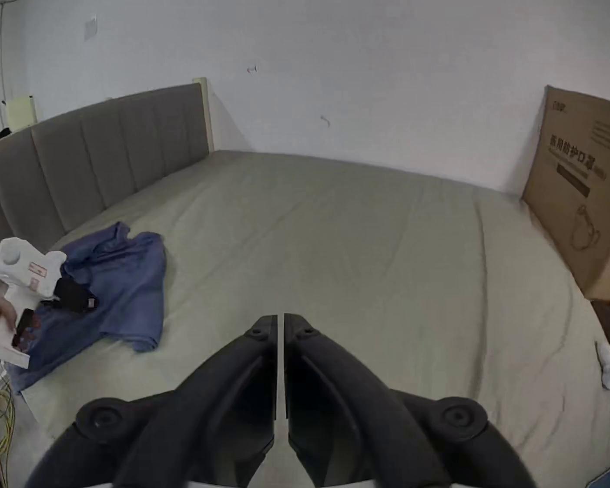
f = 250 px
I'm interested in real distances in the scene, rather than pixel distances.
The direct distance between the point at (199, 111) and the point at (181, 166) works out to 28.6 centimetres.
Depth comparison of the point at (340, 357) and the point at (307, 40): the farther is the point at (307, 40).
In this image, the depth of the point at (367, 277) is roughly 46.0 centimetres.
The camera sees the point at (239, 368) at a depth of 7.3 centimetres.
Straight-line distance, the point at (367, 277) to the point at (294, 131): 78.4 centimetres.
The depth of the point at (199, 111) is 96.7 centimetres.
The distance separating the point at (239, 368) and the point at (307, 40) is roughly 106.6 centimetres.
